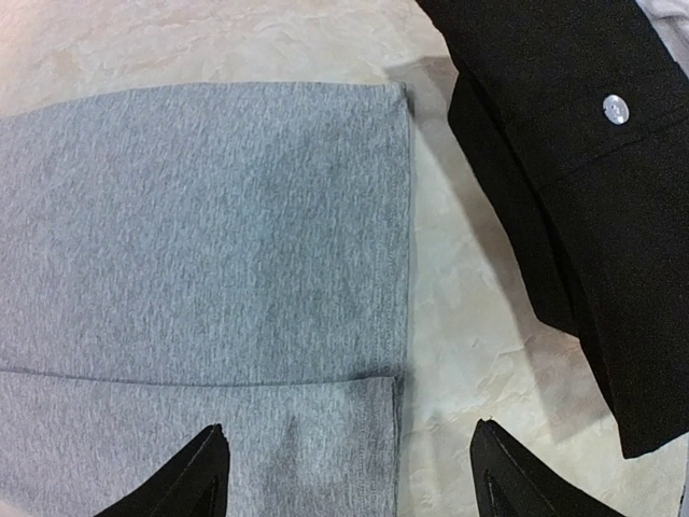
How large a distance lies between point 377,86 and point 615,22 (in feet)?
0.524

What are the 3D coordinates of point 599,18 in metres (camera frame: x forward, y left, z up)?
(0.108, -0.109, 0.103)

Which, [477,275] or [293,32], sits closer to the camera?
[477,275]

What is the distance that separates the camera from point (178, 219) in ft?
0.664

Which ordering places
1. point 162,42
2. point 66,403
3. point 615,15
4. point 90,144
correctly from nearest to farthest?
point 615,15, point 66,403, point 90,144, point 162,42

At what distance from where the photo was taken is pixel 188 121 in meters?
0.217

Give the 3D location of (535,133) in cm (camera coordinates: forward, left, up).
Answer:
(12.1, -7.2, 4.7)

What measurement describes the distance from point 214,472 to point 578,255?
14.3 centimetres

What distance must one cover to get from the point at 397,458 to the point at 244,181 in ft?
0.603

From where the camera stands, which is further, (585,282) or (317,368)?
(317,368)

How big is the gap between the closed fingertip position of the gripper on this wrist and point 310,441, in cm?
10.3

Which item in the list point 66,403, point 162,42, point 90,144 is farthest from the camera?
point 162,42

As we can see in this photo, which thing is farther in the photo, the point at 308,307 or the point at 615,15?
the point at 308,307

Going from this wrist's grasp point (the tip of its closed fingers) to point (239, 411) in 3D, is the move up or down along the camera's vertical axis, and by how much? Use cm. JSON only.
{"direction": "down", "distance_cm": 3.1}

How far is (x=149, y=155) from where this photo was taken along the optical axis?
0.210 meters

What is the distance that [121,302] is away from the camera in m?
0.189

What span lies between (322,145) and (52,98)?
0.772 feet

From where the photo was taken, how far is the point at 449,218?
8.56 inches

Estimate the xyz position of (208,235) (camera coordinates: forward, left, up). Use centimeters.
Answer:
(20.2, 7.9, 1.3)

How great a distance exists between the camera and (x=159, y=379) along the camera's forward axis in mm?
183

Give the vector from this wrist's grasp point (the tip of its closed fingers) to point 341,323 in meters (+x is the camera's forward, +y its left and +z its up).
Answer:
(0.105, 0.004, 0.017)

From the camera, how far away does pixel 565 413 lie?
0.198 metres

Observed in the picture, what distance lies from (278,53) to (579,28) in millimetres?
199

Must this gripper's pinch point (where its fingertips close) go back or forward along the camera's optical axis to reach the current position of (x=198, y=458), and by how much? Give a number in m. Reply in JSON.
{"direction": "back", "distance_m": 0.019}

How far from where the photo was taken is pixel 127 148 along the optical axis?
21.0 cm

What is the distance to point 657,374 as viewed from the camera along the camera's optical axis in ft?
0.327
